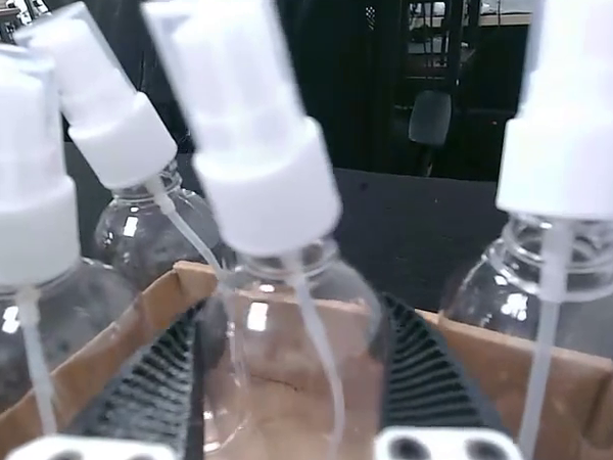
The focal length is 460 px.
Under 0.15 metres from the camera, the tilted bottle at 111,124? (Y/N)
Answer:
Y
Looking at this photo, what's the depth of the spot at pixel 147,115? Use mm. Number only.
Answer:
119
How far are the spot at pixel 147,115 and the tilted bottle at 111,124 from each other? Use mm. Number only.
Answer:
10
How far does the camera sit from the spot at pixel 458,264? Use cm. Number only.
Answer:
24.5
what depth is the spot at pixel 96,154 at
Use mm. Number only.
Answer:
115
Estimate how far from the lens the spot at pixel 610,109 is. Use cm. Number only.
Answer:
7.3
